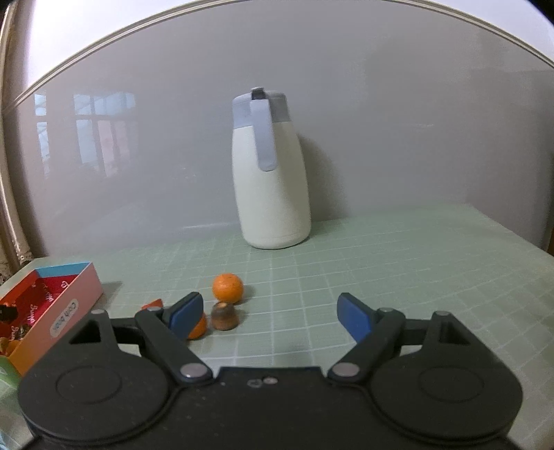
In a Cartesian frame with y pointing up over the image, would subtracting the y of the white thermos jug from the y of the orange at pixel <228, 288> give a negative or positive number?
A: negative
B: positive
A
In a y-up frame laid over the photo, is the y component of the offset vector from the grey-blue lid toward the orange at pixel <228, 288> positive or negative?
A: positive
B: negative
B
